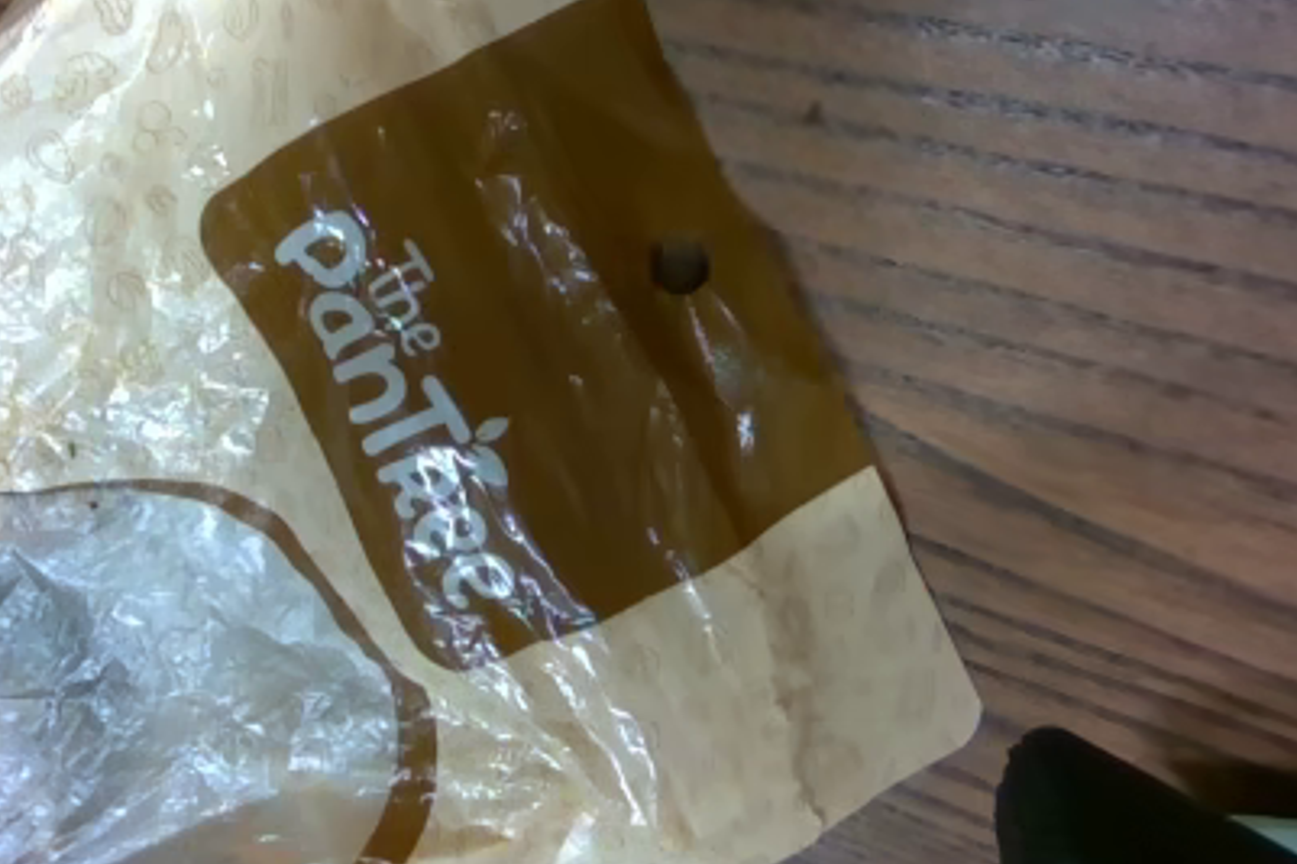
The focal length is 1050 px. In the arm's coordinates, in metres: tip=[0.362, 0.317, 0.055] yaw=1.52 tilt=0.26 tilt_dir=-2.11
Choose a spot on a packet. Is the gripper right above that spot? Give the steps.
Packet: at (253, 448)
Going straight down, the gripper lands at: (570, 577)
Gap right in the picture ≈ -0.043 m
Gap up in the picture ≈ 0.014 m
Picture right, in the arm's axes = (cos(yaw), sin(yaw)) = (cos(1.52), sin(1.52)) = (0.051, 0.999)
Picture up, in the arm's axes = (-sin(yaw), cos(yaw)) = (-0.999, 0.051)
Move = gap right × picture right + gap up × picture up = -0.043 × (0.051, 0.999) + 0.014 × (-0.999, 0.051) = (-0.016, -0.042) m
New position = tip + move = (0.362, 0.317) + (-0.016, -0.042) = (0.346, 0.275) m
Length of the move = √((-0.016)² + (-0.042)²) = 0.045 m
Lined up (within 0.02 m)? 0.045 ≥ 0.02, so no
